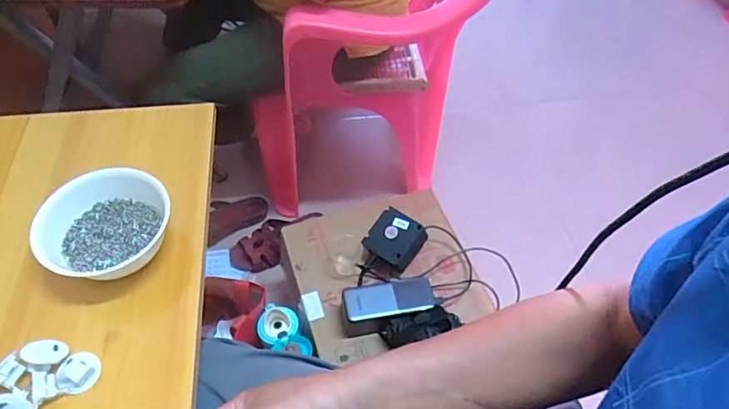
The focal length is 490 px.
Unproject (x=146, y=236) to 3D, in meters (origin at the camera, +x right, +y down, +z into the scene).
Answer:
(-0.211, 0.031, 0.468)

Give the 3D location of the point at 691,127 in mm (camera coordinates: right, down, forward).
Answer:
(1082, -255, 1608)

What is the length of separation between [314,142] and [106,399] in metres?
0.782

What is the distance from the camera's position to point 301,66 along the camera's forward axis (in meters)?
0.788

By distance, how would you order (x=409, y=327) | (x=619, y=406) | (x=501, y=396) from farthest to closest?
(x=409, y=327), (x=501, y=396), (x=619, y=406)

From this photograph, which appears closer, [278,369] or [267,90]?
[278,369]

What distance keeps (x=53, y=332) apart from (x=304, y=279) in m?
0.383

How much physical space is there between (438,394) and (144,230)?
312 mm

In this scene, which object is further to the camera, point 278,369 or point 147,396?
point 278,369

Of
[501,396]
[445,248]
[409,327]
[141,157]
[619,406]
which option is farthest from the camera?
[445,248]

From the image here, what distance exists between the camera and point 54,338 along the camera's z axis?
416 millimetres

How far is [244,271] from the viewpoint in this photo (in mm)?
997

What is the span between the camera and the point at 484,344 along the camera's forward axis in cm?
37.1

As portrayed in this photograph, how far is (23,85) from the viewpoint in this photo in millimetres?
857

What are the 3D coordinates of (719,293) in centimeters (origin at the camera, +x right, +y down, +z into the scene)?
(17.3, 4.3, 23.7)

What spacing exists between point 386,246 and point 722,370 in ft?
1.768

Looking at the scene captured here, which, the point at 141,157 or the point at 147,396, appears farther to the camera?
the point at 141,157

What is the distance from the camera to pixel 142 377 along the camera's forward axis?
40.6 cm

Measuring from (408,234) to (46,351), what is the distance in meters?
0.476

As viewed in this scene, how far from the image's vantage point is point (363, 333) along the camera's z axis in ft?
2.328

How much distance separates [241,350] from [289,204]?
690 mm

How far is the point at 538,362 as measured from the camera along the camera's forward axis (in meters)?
0.367

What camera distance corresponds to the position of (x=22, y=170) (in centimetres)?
55.4
